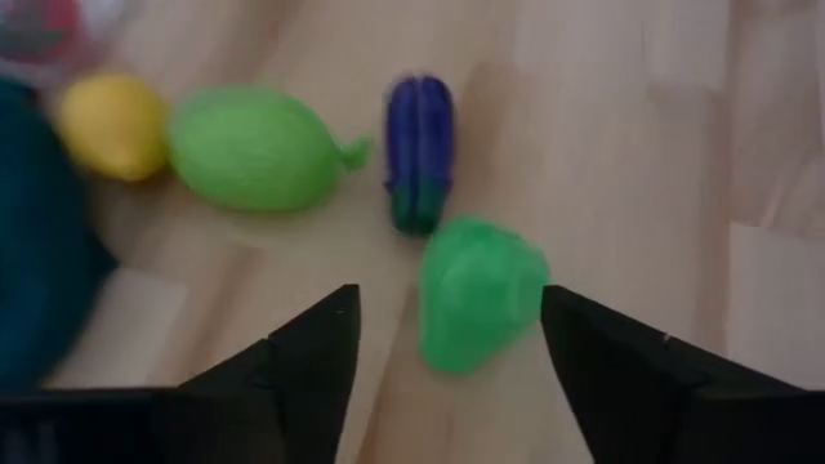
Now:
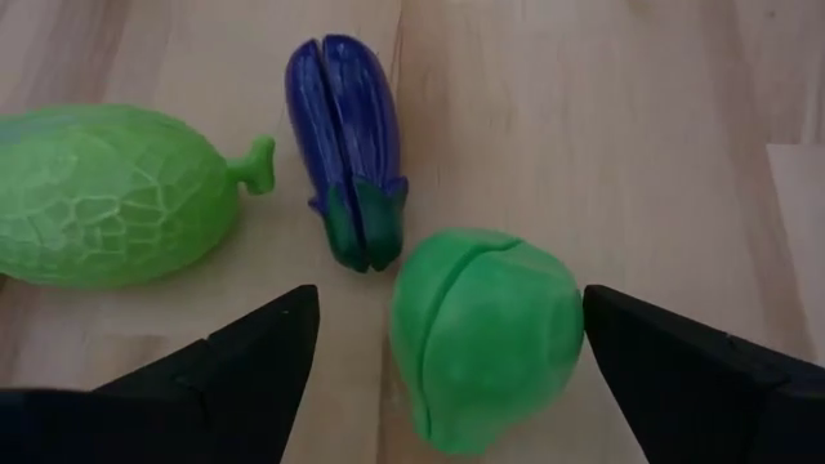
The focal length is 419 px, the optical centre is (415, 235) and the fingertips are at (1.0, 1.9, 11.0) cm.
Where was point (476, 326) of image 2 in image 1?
[470, 284]
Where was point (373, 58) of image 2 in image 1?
[450, 97]
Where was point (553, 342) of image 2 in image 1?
[518, 307]
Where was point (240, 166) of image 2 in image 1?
[345, 151]
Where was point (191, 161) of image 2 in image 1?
[318, 141]
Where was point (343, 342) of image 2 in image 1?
[380, 283]
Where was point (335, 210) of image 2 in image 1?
[400, 192]
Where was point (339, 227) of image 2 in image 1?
[401, 203]
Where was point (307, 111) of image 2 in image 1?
[397, 122]
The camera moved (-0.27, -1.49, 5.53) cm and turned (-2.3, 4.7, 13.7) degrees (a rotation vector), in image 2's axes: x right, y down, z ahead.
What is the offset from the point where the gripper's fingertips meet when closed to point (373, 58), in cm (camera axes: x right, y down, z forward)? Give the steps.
In image 1: (450, 97)
Lens distortion: small
Without the rotation = (450, 97) rotated by (2.3, -4.7, -13.7) degrees = (380, 78)
Disparity in y = 78 - 58 = 20 px
Pixels from centre = 78 - 235 = -157 px
Depth = (focal length · move down - pixels from centre · move ahead) / disparity = (419 · (-1.49) - (-157) · 5.53) / 20 = (-624.31 - (-868.21)) / 20 = 243.9 / 20 = 12.2 cm
Right of the camera = (x - centre x) · depth / focal length = (373 - 415) · 12.2 / 419 = -1.2 cm
Down from the camera = (y - centre y) · depth / focal length = (58 - 235) · 12.2 / 419 = -5.2 cm
Offset = (right, down, depth) - fingertips = (-1.2, -5.2, 12.2) - (1.0, 1.9, 11.0) = (-2.2, -7.1, 1.2) cm
Would closing now pinch that exact spot? no
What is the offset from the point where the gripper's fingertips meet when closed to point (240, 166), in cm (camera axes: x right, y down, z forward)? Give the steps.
In image 1: (345, 151)
Lens distortion: small
Without the rotation = (345, 151) rotated by (2.3, -4.7, -13.7) degrees = (288, 155)
Disparity in x = 288 - 240 = 48 px
Pixels from centre = 288 - 415 = -127 px
Depth = (focal length · move right - pixels from centre · move ahead) / disparity = (419 · (-0.27) - (-127) · 5.53) / 48 = (-113.13 - (-702.31)) / 48 = 589.18 / 48 = 12.3 cm
Right of the camera = (x - centre x) · depth / focal length = (240 - 415) · 12.3 / 419 = -5.1 cm
Down from the camera = (y - centre y) · depth / focal length = (166 - 235) · 12.3 / 419 = -2.0 cm
Offset = (right, down, depth) - fingertips = (-5.1, -2.0, 12.3) - (1.0, 1.9, 11.0) = (-6.1, -3.9, 1.3) cm
Would closing now pinch that exact spot? no
